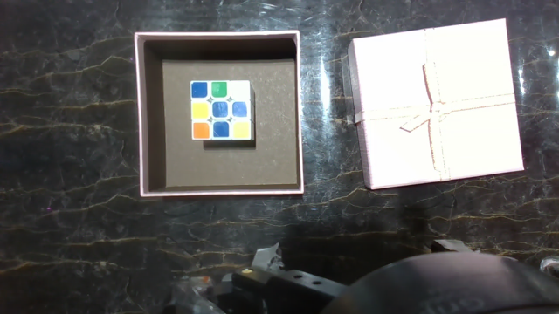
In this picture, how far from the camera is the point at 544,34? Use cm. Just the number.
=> 42
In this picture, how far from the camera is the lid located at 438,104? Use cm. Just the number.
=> 39
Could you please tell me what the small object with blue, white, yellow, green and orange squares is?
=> A Rubik's-style puzzle cube
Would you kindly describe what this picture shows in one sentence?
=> A puzzle cube sits inside an open square gift box beside its pale, bow-decorated lid on a dark, shiny marbled surface, with part of a gripper visible at the bottom.
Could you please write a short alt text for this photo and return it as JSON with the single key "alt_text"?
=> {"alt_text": "A colorful puzzle cube in an open square box, next to a pale lid with a ribbon bow, on a dark marbled surface"}
